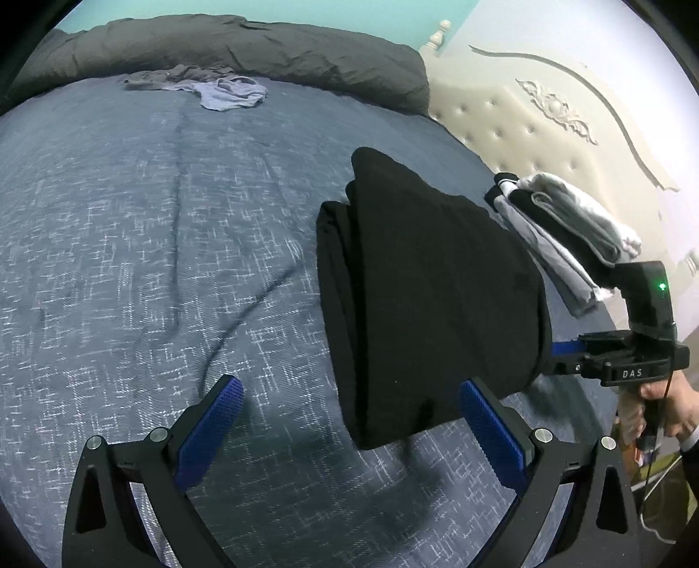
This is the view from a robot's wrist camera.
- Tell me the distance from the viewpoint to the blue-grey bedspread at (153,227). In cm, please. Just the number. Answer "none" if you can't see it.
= 17.3
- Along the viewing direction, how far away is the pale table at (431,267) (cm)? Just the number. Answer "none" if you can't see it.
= none
